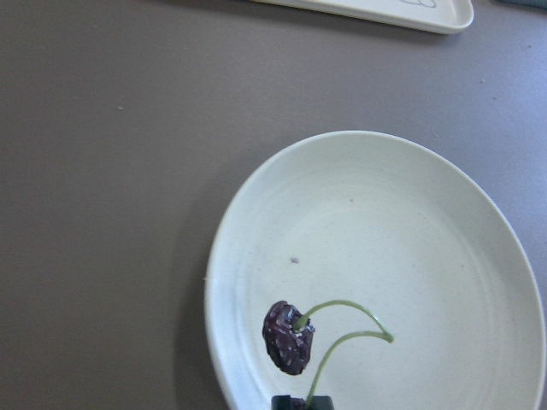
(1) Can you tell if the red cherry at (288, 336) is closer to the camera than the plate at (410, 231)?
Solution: Yes
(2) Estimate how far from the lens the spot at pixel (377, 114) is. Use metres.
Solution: Its depth is about 0.294 m.
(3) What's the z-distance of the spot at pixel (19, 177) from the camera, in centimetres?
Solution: About 20.4 cm.
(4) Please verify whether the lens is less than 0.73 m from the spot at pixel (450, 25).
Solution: Yes
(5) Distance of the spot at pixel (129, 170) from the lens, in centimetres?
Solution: Maybe 22.3 cm.
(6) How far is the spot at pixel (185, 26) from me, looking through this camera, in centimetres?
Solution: Close to 27.3 cm.
